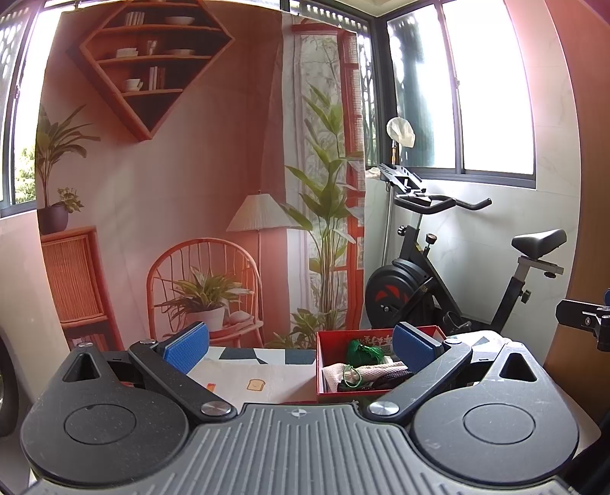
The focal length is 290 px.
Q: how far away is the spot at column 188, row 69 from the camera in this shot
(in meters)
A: 0.734 m
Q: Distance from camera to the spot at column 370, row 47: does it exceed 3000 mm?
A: no
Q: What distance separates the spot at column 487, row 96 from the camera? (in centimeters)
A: 114.9 cm
